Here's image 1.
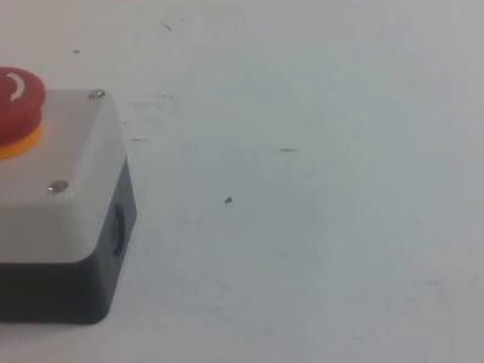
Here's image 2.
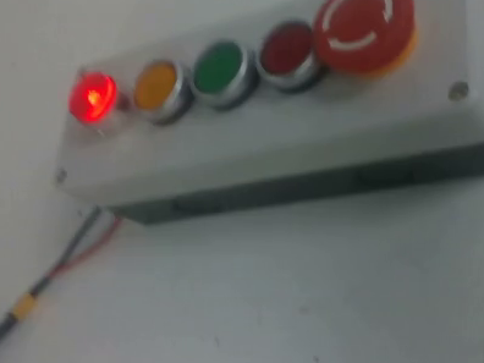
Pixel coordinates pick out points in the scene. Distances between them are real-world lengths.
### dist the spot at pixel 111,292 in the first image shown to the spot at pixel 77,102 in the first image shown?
Around 77 mm.

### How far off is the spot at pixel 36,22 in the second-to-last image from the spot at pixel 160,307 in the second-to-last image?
Somewhere around 275 mm.

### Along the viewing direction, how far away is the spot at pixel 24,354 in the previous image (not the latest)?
I'd estimate 285 mm.

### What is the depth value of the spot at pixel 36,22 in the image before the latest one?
About 499 mm from the camera.

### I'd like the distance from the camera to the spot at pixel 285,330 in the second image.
That's 329 mm.

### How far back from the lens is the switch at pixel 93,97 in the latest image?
I'd estimate 335 mm.

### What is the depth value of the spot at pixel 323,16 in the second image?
Its depth is about 268 mm.

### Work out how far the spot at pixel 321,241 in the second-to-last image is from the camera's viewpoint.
320 mm.

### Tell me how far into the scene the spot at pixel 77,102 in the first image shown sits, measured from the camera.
It's 294 mm away.

